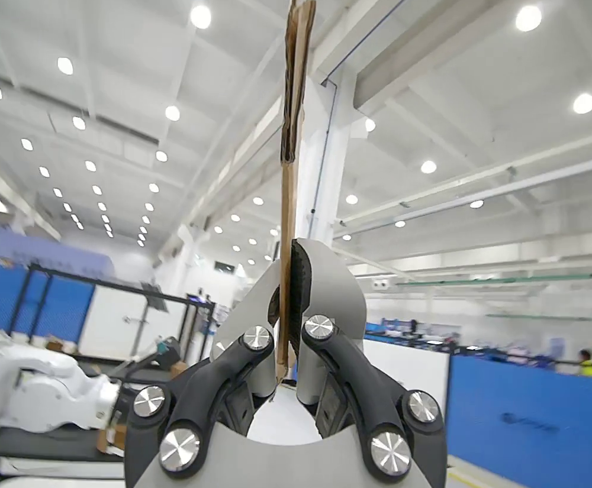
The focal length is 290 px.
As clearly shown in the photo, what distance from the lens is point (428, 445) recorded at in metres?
0.060

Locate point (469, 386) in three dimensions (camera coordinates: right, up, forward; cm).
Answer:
(160.1, -134.5, 253.0)

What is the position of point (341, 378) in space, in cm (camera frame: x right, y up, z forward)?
(1.1, -3.6, 7.3)

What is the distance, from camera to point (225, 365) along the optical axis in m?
0.075

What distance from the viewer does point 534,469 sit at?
6.356 feet

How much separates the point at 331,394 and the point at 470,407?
10.520ft

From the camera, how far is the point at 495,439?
2.215 meters

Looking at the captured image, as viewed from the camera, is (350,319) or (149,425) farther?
(350,319)

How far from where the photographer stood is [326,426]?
84 millimetres

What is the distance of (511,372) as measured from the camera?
2.298m

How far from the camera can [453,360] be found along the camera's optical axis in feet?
8.959

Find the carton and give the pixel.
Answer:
[293,129]

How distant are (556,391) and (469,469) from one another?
100.6 cm

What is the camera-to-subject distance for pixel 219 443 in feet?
0.192

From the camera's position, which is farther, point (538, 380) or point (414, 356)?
point (414, 356)

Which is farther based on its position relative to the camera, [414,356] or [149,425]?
[414,356]

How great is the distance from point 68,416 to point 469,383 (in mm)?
3087

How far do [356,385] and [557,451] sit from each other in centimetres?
304.0
